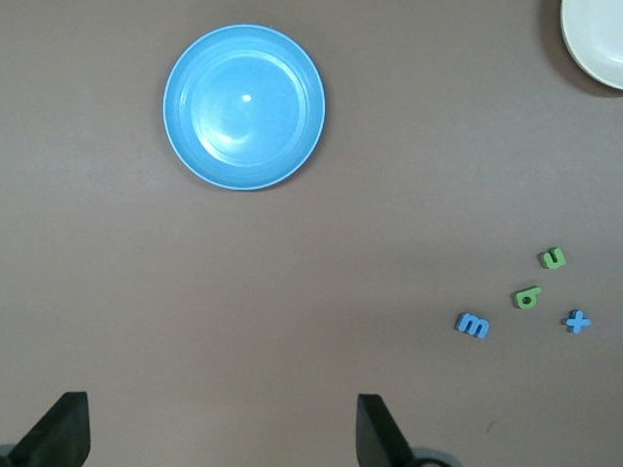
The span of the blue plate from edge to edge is 20.1 centimetres.
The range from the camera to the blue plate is 57.3 centimetres.
